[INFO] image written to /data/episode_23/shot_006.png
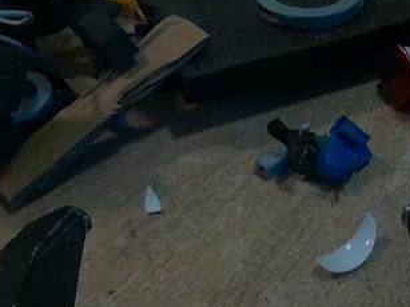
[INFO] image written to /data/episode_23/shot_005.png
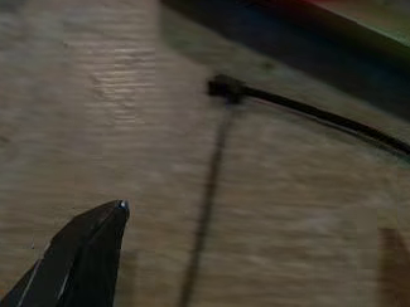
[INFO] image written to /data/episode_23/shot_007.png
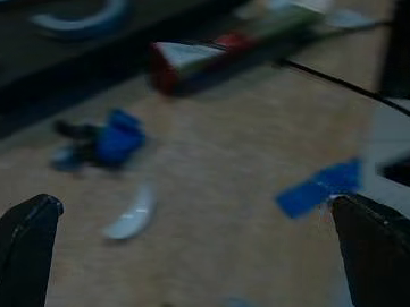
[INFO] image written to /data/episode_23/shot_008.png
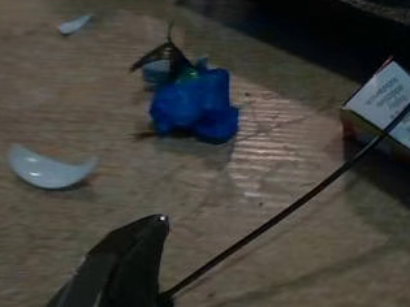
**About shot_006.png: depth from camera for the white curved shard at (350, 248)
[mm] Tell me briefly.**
Depth: 238 millimeters.

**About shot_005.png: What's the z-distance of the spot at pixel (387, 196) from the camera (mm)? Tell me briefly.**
Somewhere near 134 millimeters.

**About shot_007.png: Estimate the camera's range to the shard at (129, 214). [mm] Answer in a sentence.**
It's about 248 millimeters away.

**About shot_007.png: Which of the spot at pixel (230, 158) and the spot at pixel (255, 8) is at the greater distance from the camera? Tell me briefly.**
The spot at pixel (255, 8).

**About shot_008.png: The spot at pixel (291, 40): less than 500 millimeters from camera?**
Yep

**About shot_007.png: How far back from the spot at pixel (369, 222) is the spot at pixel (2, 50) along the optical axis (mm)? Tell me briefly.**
201 millimeters behind.

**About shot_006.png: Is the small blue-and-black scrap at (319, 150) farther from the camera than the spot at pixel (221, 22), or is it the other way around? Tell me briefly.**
Looks like the spot at pixel (221, 22).

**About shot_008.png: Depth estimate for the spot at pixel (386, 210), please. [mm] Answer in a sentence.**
The spot at pixel (386, 210) sits about 182 millimeters away.

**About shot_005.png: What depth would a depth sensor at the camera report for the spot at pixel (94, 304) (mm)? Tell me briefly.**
Close to 89 millimeters.

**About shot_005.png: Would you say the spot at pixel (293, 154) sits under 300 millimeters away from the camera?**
Yep

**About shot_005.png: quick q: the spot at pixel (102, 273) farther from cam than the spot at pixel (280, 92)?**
Nope

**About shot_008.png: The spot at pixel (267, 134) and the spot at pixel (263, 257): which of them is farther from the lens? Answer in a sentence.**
It's the spot at pixel (267, 134).

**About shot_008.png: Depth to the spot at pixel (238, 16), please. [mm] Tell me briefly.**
Approximately 280 millimeters.

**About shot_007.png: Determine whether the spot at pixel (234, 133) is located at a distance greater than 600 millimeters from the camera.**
Nope

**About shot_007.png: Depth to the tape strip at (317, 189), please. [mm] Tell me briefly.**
Depth: 262 millimeters.

